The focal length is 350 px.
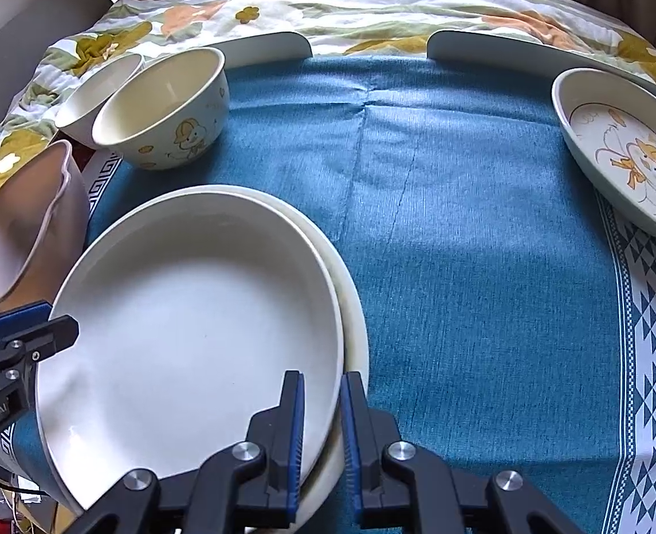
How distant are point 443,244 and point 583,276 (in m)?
0.086

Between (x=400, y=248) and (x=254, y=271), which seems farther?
(x=400, y=248)

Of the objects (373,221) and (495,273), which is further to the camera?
(373,221)

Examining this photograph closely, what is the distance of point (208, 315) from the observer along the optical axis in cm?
15.9

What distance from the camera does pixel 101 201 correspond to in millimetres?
256

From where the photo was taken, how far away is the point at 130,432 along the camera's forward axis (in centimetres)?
14.0

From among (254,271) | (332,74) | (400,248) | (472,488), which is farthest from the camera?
(332,74)

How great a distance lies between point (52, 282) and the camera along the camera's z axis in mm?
182

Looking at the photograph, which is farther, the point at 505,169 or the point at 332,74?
the point at 332,74

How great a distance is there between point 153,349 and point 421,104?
0.789ft

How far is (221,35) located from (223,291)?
859 millimetres

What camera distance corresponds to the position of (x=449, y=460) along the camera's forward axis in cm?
13.2

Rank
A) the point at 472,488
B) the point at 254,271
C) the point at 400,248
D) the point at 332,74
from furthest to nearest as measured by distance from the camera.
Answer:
the point at 332,74 → the point at 400,248 → the point at 254,271 → the point at 472,488

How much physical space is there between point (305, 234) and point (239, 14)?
2.987ft

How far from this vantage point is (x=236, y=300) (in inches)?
6.24

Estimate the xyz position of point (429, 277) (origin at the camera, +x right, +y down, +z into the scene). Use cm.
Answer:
(5.2, 0.5, 17.7)

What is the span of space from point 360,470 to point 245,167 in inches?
8.31

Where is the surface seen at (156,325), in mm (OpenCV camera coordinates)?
(-87, 29, 163)

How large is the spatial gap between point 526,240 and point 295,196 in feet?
0.457

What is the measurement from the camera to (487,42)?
9.03 inches

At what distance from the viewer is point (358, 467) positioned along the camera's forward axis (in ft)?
0.231

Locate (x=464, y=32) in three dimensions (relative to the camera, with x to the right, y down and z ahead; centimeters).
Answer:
(11.3, -19.5, 22.9)

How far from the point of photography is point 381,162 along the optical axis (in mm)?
219
